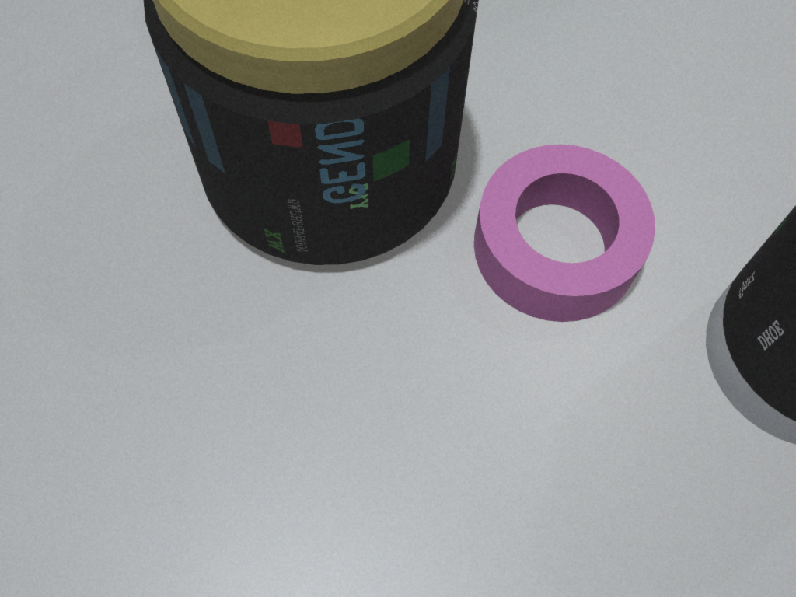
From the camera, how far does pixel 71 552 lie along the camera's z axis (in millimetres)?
235

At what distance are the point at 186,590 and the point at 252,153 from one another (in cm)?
11.9

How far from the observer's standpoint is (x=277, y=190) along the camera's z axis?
230 millimetres

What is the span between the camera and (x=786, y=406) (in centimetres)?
23.6

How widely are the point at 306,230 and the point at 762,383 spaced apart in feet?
0.446

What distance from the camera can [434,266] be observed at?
275mm

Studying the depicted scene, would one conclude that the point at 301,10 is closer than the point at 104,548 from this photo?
Yes

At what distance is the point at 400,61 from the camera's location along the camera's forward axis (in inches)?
7.78

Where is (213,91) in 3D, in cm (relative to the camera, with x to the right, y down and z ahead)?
(-4.4, -5.0, 20.3)

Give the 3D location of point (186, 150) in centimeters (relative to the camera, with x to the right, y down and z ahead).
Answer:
(-7.3, -5.1, 29.2)

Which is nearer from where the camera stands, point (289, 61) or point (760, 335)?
point (289, 61)

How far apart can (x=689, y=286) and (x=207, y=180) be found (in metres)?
0.155

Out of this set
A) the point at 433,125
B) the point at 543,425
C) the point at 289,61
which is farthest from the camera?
the point at 543,425

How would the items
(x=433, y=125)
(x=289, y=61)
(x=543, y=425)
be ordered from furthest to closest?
(x=543, y=425), (x=433, y=125), (x=289, y=61)

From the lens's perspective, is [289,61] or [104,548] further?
[104,548]

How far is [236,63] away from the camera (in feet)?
0.629

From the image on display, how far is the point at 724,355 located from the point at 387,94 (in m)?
0.128

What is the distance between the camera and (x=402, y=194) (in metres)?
0.244

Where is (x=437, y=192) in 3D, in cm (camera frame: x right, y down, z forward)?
(1.2, -3.3, 26.3)

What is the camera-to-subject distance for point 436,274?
10.78 inches

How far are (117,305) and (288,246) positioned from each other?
5.8 cm

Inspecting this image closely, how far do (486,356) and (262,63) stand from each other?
0.116 meters

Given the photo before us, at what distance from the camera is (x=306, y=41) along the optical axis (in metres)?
0.187
